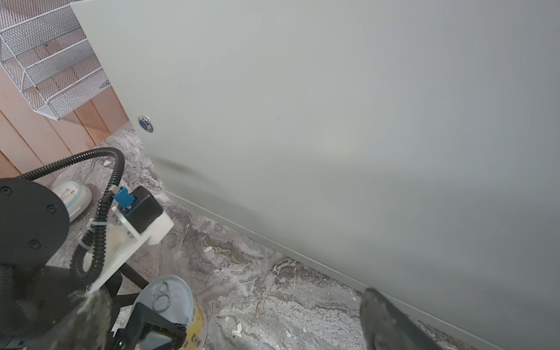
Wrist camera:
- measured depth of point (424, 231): 9.4 inches.
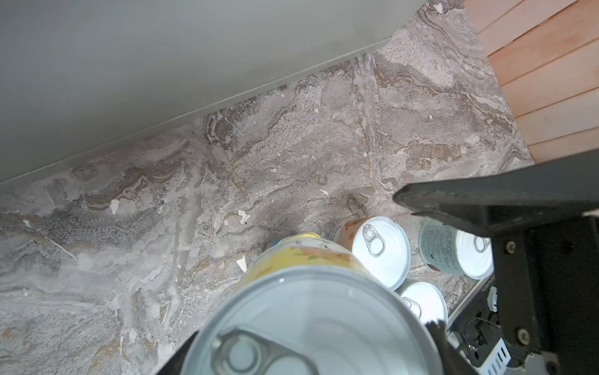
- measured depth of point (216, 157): 11.6 inches.
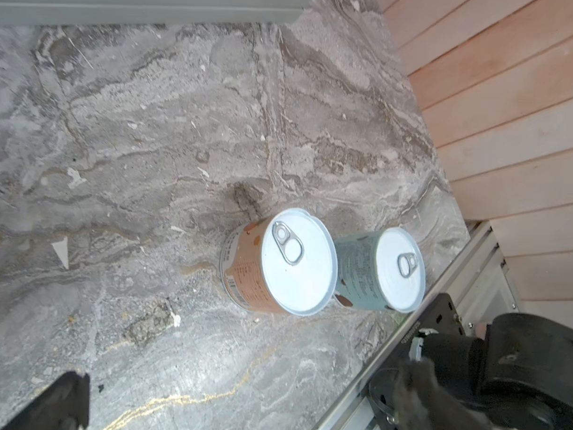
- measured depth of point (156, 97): 10.0 inches.
